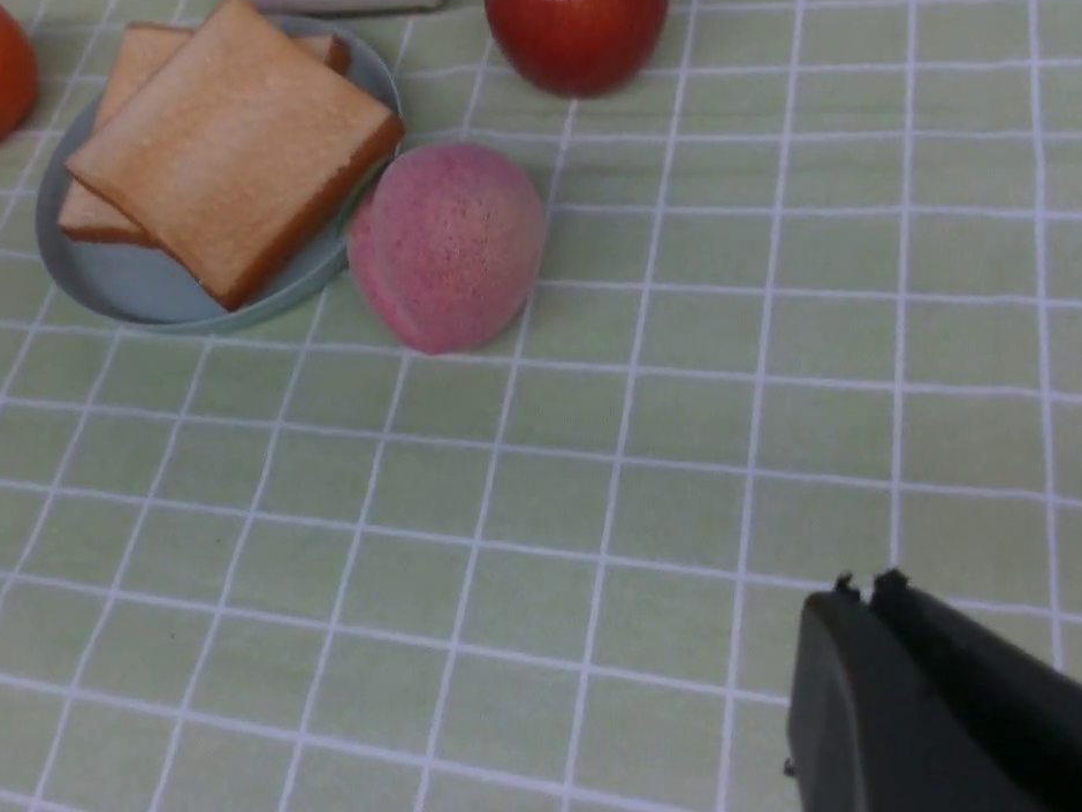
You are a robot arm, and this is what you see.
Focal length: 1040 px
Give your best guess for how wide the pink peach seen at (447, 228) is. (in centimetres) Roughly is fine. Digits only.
8

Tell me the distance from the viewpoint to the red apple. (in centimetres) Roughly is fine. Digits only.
43

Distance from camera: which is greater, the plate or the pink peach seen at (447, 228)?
plate

